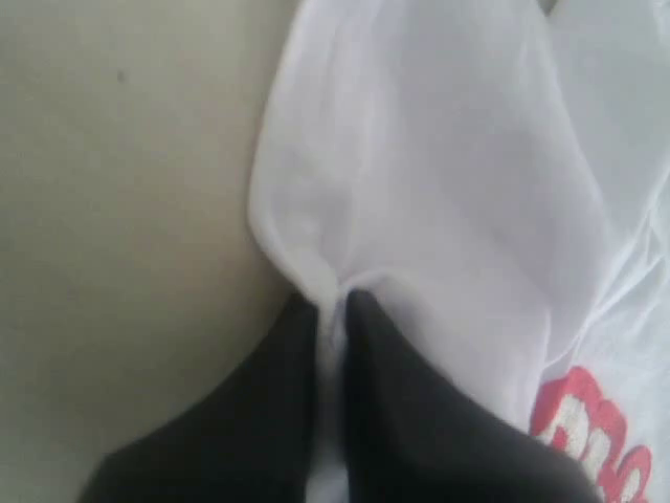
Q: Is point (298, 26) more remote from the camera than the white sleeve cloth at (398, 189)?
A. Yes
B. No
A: B.
